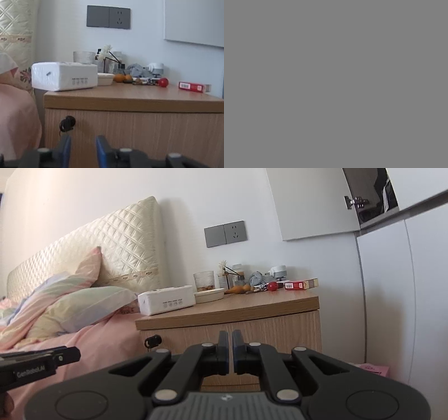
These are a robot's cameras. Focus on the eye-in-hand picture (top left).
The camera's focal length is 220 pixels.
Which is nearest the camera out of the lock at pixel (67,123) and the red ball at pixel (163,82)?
the lock

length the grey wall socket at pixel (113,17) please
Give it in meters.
0.173 m

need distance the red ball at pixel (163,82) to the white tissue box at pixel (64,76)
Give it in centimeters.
33.5 cm

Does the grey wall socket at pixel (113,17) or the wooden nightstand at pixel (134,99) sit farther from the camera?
the grey wall socket

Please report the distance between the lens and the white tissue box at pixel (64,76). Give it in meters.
0.446 m

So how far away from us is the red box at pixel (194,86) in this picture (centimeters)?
55.8 cm

